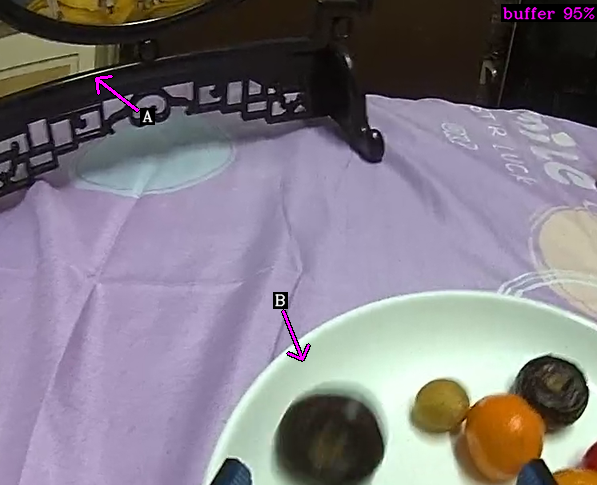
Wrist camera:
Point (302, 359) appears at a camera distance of 211 millimetres.
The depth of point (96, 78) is 360 millimetres.
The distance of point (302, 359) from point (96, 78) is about 292 millimetres.
